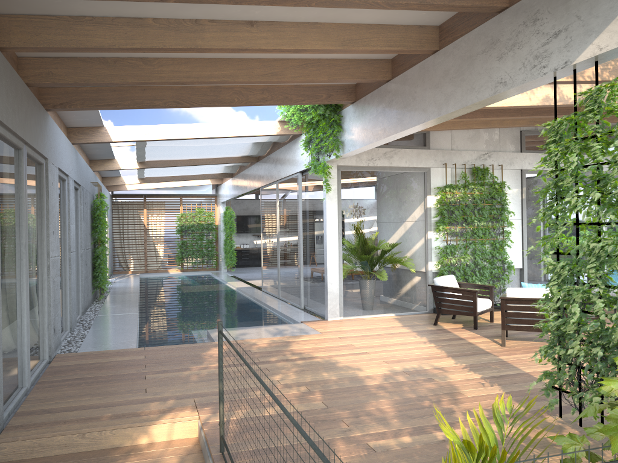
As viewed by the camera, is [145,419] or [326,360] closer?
[145,419]

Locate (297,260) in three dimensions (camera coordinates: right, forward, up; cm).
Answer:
(-23, 1086, -59)

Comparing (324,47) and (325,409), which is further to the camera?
(324,47)

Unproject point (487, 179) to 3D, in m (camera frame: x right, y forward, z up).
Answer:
(3.28, 9.80, 0.96)

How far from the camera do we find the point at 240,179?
16.8 m

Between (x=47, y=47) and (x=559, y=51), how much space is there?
4.13 m

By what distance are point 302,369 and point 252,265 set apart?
17.8 metres

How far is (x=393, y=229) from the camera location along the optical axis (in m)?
9.55

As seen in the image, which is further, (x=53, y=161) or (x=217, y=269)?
(x=217, y=269)

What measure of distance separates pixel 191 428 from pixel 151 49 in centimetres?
332

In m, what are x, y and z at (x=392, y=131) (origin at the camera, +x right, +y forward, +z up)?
(1.04, 6.66, 1.25)

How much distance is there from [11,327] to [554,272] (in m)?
4.71

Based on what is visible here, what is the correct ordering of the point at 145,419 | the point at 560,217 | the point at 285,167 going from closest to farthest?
the point at 560,217 < the point at 145,419 < the point at 285,167

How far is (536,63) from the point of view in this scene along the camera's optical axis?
423 centimetres

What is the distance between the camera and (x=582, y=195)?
393cm

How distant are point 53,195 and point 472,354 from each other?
5.64m

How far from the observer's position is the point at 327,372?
19.0 ft

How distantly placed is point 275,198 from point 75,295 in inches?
202

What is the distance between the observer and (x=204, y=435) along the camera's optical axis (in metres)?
4.09

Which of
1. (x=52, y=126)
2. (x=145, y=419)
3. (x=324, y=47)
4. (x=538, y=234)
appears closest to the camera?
(x=145, y=419)

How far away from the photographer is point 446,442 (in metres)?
3.82

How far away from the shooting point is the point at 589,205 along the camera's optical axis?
12.7ft

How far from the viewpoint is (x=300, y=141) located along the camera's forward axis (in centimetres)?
960
